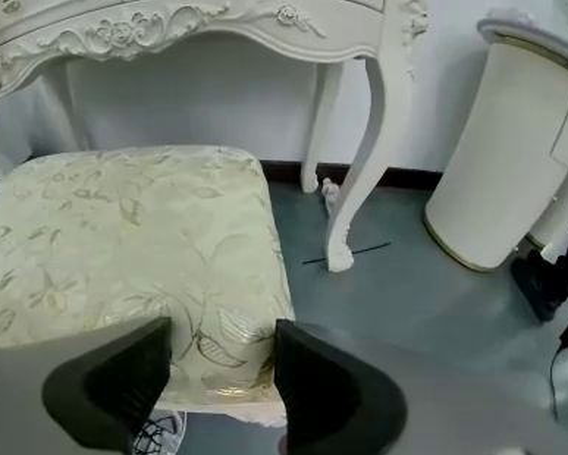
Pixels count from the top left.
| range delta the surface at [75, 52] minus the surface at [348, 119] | -61.6 centimeters |
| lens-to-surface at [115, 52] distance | 22.3 centimeters |
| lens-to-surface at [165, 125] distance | 68.3 centimeters |
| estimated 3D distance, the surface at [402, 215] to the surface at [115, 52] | 106.8 centimeters |
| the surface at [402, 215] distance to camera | 94.0 centimeters |
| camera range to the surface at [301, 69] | 64.7 centimeters |
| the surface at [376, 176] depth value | 46.8 centimeters |
